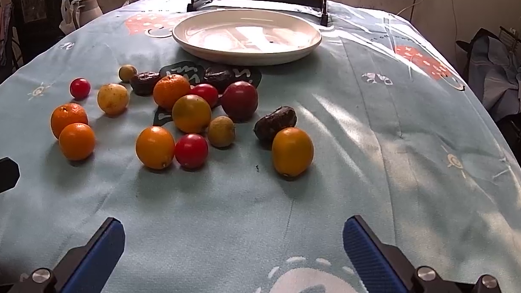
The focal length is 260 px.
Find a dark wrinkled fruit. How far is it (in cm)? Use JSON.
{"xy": [282, 118], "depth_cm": 23.3}
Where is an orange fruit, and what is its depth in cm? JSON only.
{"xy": [78, 137], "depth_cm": 22.4}
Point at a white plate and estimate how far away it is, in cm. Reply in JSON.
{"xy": [237, 37], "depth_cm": 45.7}
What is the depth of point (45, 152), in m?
0.245
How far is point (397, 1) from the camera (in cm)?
96.6
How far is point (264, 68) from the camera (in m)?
0.369
